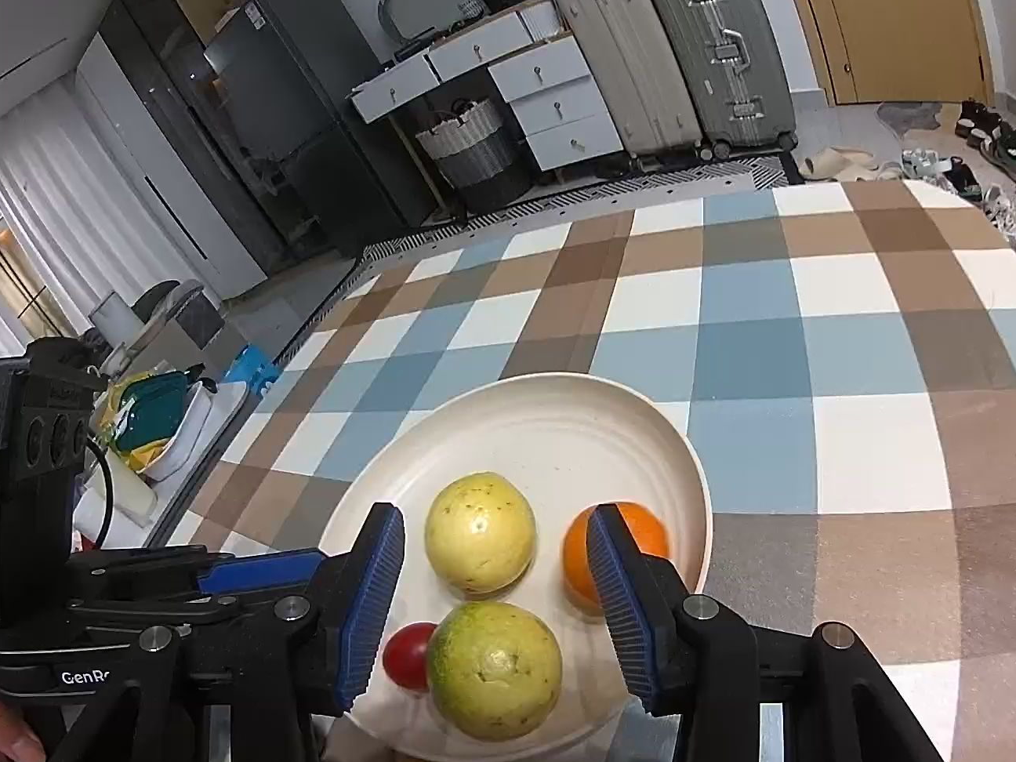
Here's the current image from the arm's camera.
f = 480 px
Measure the width of the yellow fruit from the image. (Unit: millimetres) Use a full sentence.
The real-world width of the yellow fruit is close to 48 mm.
What is the true 3D distance from the yellow fruit at (x=479, y=532) to the plate at (x=551, y=419)? (Unit: millimetres) Use a full sentence.
Taking depth into account, the yellow fruit and the plate are 93 mm apart.
